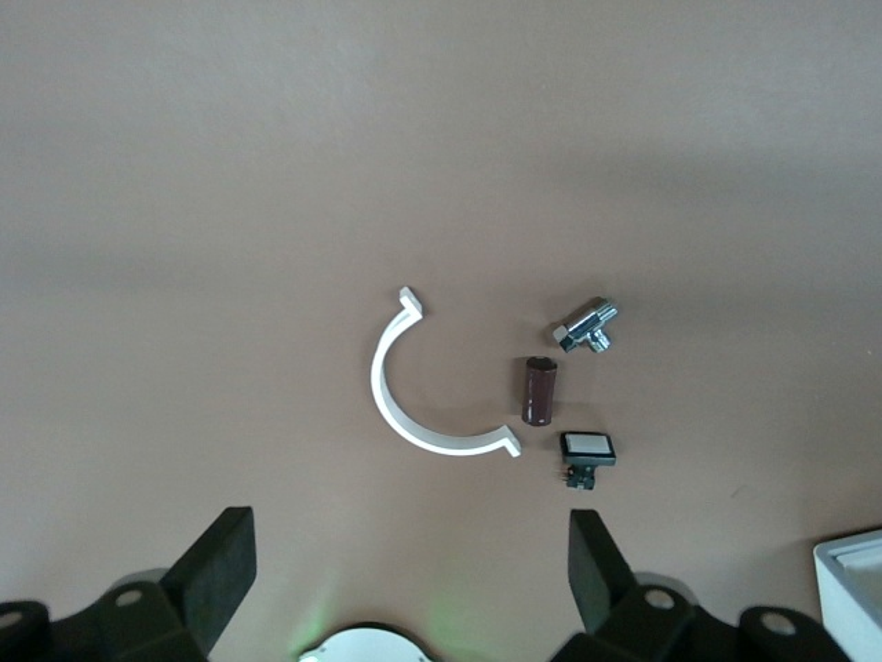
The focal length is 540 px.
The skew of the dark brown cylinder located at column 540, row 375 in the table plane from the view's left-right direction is 89°.
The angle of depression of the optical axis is 68°.
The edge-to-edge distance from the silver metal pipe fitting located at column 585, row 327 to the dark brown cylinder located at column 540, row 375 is 0.7 inches.
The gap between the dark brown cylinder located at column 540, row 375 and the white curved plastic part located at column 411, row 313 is 0.7 inches.
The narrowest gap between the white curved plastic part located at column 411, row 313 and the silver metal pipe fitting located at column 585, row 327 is 3.6 inches.
